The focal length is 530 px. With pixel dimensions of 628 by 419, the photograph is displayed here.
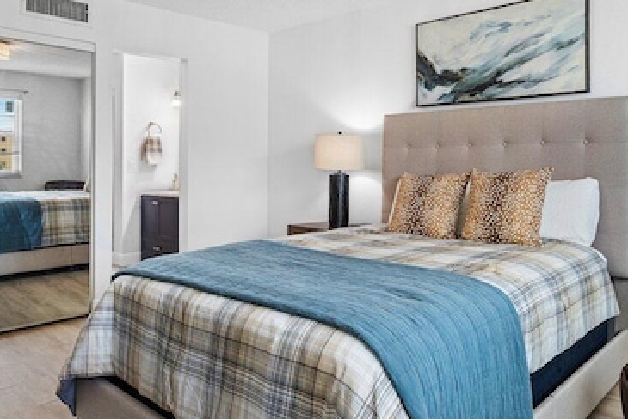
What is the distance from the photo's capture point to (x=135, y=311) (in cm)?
211

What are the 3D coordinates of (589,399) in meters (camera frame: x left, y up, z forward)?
(-1.19, -0.81, 2.25)

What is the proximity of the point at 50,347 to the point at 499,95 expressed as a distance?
129 inches

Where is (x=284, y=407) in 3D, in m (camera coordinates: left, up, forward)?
(0.07, -0.53, 1.49)

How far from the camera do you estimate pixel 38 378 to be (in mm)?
3064

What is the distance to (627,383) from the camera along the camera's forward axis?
6.44 ft

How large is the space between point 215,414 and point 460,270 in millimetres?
1023

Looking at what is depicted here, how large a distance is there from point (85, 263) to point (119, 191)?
130 centimetres

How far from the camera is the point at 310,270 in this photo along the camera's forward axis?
2.13 m

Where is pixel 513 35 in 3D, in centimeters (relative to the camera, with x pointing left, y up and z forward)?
(-130, 114, 325)

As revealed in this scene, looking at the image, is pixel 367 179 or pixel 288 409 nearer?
pixel 288 409

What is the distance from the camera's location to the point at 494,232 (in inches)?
107

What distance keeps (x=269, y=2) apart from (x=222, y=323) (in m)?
3.18

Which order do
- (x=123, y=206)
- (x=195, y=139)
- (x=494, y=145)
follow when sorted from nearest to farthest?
(x=494, y=145)
(x=195, y=139)
(x=123, y=206)

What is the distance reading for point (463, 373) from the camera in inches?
60.5

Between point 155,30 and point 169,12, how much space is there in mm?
206

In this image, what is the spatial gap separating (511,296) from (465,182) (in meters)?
1.33

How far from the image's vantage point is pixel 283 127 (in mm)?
5075

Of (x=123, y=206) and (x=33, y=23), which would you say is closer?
(x=33, y=23)

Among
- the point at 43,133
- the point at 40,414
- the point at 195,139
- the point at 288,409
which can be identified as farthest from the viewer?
the point at 195,139

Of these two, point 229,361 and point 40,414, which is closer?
point 229,361

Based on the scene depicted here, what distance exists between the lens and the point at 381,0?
13.2 ft

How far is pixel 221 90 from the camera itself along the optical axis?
4878 mm
